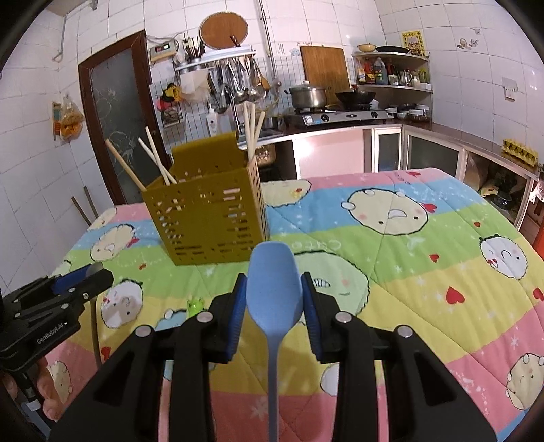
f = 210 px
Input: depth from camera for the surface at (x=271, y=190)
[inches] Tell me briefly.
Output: The estimated depth of the surface at (x=271, y=190) from the camera is 17.3 in.
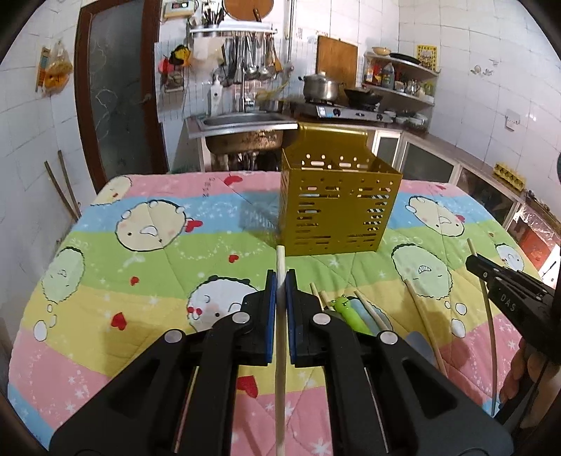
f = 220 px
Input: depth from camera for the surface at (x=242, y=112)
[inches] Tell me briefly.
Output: The estimated depth of the surface at (x=242, y=112) from the camera is 51.2 in.
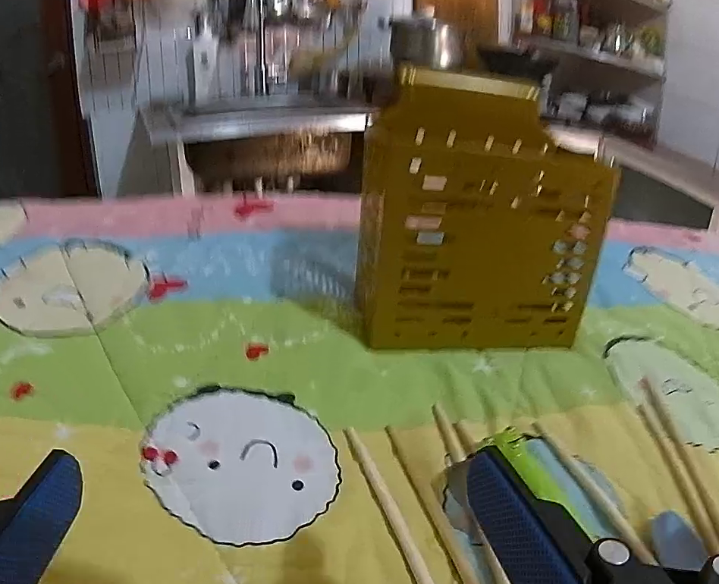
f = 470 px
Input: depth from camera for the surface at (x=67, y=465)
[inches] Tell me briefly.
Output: The estimated depth of the surface at (x=67, y=465) from the camera is 3.4 in.
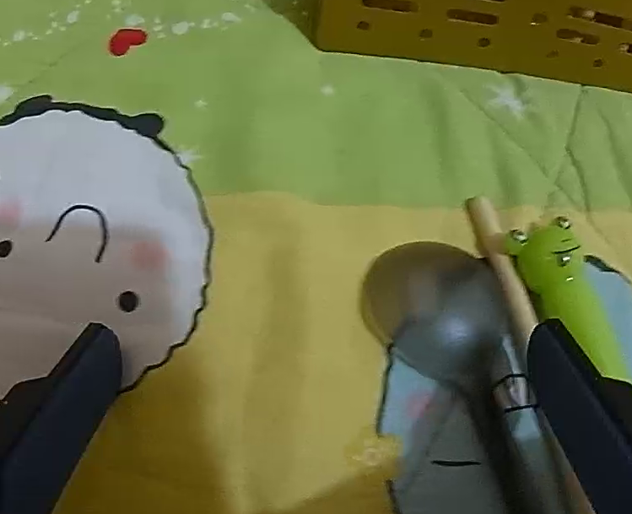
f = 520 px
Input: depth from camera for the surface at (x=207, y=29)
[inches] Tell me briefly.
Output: The estimated depth of the surface at (x=207, y=29) from the camera is 6.7 in.
